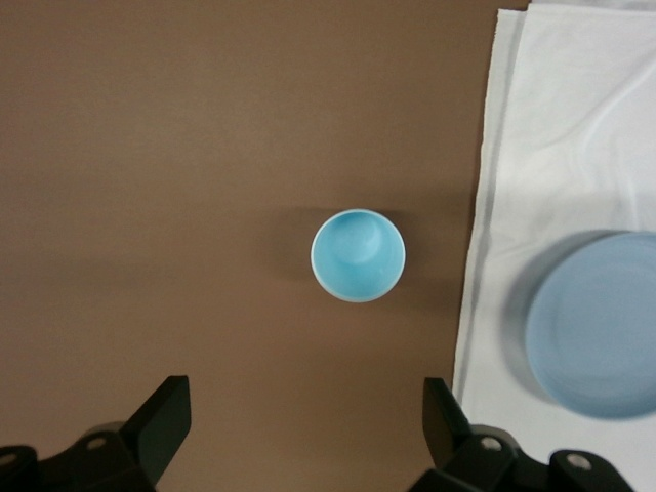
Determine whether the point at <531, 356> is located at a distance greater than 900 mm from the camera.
Nope.

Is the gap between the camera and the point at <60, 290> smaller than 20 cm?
Nope.

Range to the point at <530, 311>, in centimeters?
38.9 cm.

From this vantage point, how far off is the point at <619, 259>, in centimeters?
38.9 cm.

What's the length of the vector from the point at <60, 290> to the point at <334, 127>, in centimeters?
33.5 cm.

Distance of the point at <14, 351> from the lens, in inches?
17.1 in.

